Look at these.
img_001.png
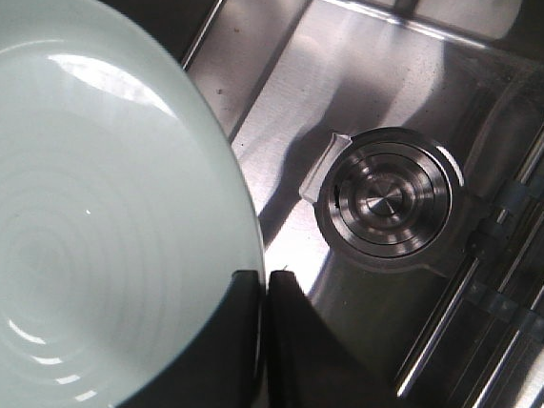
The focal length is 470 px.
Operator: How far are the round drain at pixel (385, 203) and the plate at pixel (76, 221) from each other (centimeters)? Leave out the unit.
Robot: 31.6
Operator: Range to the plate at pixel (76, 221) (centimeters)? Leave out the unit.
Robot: 16.4
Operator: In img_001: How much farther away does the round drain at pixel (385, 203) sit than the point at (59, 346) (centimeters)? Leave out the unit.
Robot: 26.9
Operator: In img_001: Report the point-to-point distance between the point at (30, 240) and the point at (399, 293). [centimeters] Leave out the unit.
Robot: 32.2
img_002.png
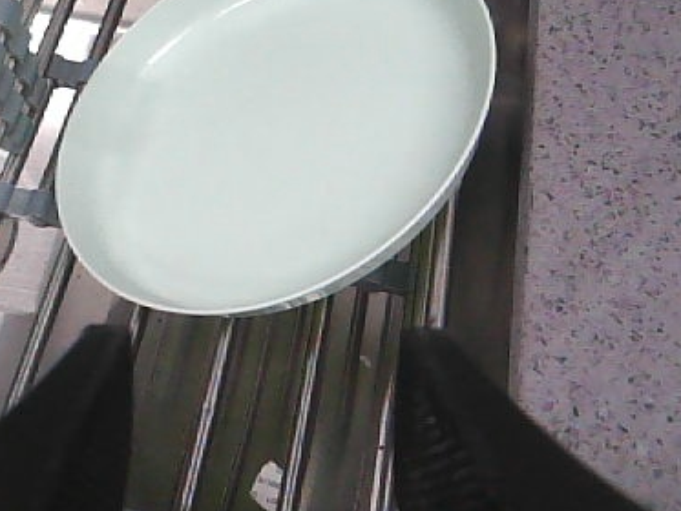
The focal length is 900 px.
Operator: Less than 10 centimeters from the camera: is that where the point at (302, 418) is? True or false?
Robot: False.
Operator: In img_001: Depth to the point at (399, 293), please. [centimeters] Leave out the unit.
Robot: 41.6
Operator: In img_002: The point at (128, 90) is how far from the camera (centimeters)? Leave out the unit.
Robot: 37.9
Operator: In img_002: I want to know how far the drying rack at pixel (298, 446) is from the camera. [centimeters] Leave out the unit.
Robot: 31.2
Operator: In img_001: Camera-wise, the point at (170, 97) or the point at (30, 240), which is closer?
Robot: point at (170, 97)
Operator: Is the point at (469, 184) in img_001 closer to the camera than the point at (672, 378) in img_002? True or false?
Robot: False.
